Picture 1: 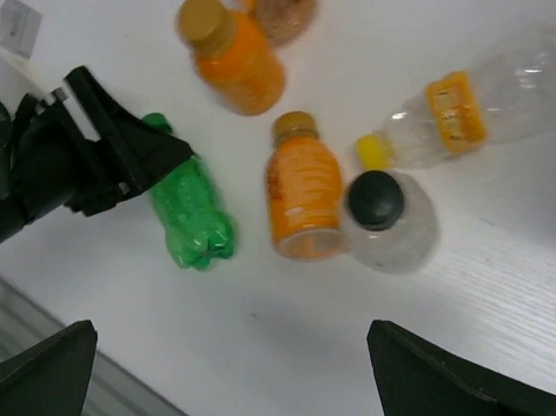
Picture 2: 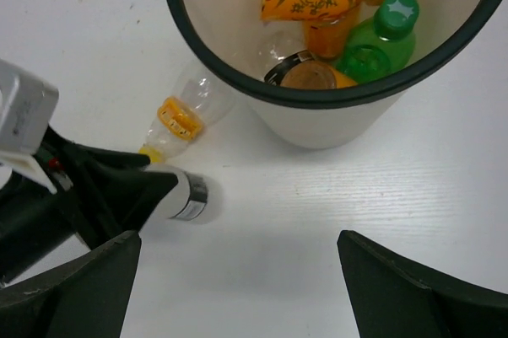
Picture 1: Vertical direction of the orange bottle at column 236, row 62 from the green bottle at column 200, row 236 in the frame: up
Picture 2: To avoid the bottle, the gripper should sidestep left.
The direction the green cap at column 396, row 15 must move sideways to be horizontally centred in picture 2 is left.
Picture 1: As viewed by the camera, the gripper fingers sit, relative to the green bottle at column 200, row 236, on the right.
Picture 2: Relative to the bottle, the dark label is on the left in the image.
